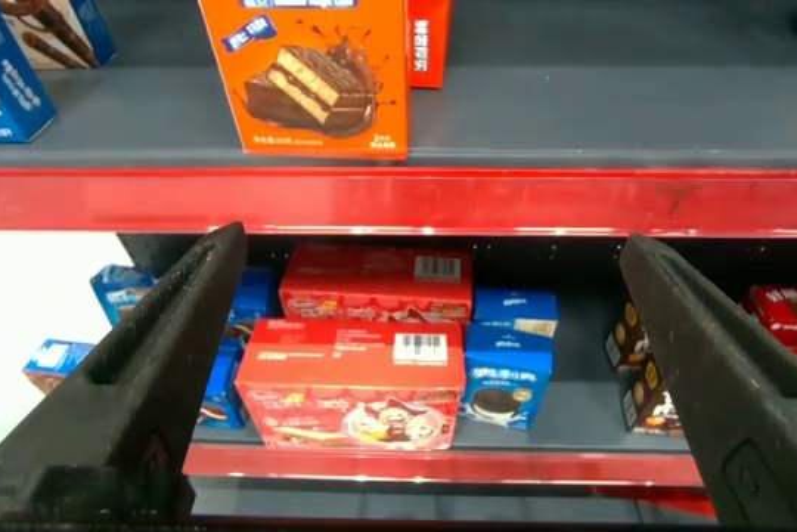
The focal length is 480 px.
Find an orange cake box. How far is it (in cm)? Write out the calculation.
Position in the image: (312, 53)
Endpoints: (223, 79), (408, 79)
Apparent span = 408 - 223 = 185 px
Actual span ~ 10.5 cm
Depth = focal length * actual span / apparent span = 480 * 10.5 / 185 = 27.2 cm
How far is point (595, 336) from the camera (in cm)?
70.2
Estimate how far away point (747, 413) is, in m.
0.08
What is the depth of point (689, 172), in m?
0.29
